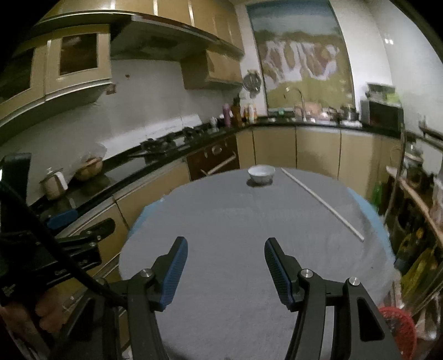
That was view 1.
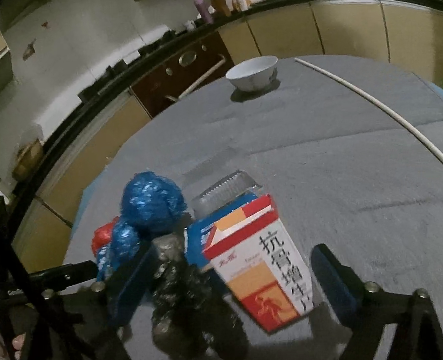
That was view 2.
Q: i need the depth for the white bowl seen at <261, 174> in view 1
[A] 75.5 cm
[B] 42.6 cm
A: A
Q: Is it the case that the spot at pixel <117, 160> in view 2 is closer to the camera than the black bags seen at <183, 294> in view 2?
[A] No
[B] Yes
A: A
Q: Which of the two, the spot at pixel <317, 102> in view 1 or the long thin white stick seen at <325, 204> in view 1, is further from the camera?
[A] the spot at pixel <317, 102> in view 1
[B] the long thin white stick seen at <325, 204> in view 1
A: A
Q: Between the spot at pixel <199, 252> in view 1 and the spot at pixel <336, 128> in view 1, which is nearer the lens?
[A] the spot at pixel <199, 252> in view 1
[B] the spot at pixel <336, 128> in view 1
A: A
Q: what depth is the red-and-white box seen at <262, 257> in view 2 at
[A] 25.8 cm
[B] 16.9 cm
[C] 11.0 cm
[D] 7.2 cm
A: C
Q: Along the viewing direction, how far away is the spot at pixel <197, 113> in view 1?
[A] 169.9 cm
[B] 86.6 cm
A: A
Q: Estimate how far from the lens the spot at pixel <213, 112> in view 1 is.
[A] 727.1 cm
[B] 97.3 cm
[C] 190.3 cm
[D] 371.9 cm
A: C
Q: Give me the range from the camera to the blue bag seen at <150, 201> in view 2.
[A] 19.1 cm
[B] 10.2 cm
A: A
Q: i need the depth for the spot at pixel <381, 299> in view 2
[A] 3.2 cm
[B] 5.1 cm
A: B
